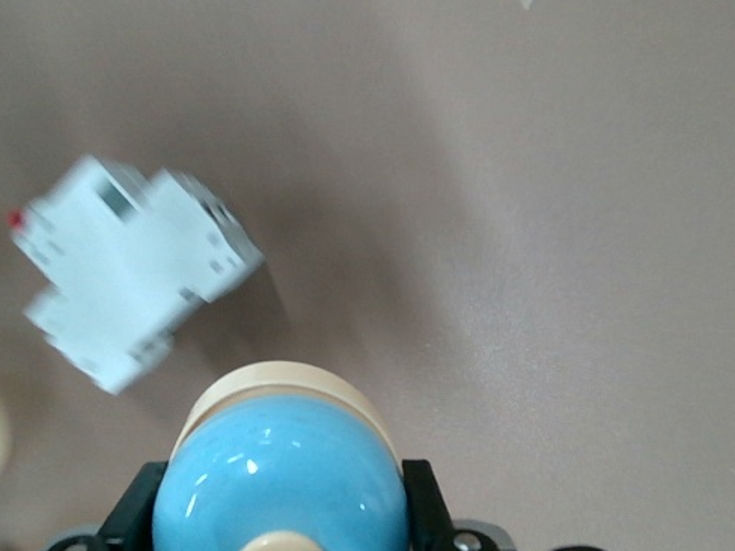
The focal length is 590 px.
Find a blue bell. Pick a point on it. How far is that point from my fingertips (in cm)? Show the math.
Where the fingertips would meet: pixel (285, 485), depth ≈ 16.4 cm
Blue bell: pixel (276, 512), depth ≈ 11.7 cm
Ahead = object depth − fingertip depth = 11.7 − 16.4 = -4.7 cm
Right of the fingertips ≈ 0.1 cm
Down from the fingertips ≈ -1.1 cm
Distance = √(ahead² + right² + down²) = √((-4.7)² + 0.1² + (-1.1)²) = 4.8 cm
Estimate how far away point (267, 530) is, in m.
0.117
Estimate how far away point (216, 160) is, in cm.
23.8
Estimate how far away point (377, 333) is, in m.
0.238
